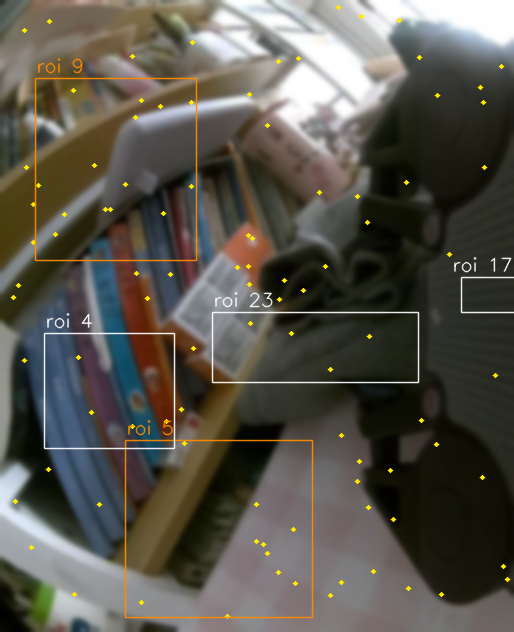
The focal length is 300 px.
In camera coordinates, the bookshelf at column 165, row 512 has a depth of one hundred eighty-seven millimetres.
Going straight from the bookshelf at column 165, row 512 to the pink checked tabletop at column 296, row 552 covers one hundred eighteen millimetres.
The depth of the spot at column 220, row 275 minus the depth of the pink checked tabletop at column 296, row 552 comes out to one hundred forty millimetres.
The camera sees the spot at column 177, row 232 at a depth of three hundred fourteen millimetres.
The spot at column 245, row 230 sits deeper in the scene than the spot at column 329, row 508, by one hundred sixty-five millimetres.
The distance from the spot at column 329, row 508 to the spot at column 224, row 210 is three hundred sixty-one millimetres.
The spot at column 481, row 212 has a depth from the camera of forty-three millimetres.
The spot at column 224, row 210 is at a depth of three hundred seventy-eight millimetres.
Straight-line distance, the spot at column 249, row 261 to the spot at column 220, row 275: thirty-nine millimetres.
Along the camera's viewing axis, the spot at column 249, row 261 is two hundred ninety-two millimetres out.
